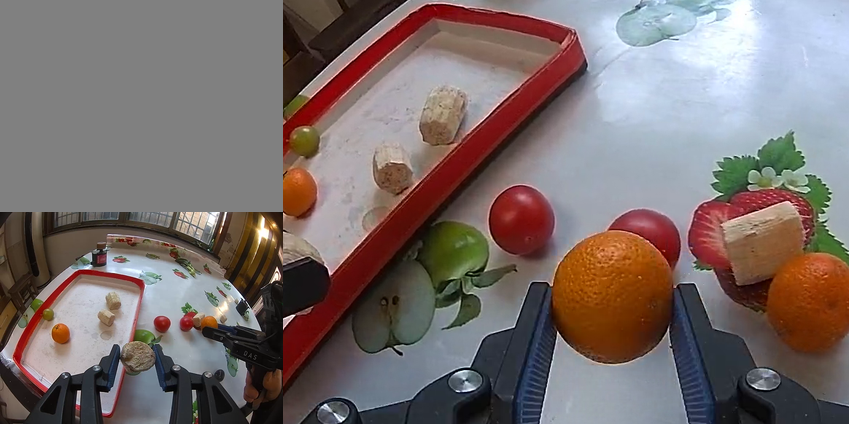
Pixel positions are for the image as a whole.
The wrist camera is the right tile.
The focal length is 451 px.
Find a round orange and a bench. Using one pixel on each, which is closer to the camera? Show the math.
Round orange: pixel (613, 295), depth ≈ 10.7 cm
Bench: pixel (744, 86), depth ≈ 25.2 cm
Compare the depths: 10.7 < 25.2
Closer: round orange
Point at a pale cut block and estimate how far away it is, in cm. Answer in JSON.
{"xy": [763, 242], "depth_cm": 16.2}
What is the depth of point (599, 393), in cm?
16.5
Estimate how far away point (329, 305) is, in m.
0.192
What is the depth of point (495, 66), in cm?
32.4
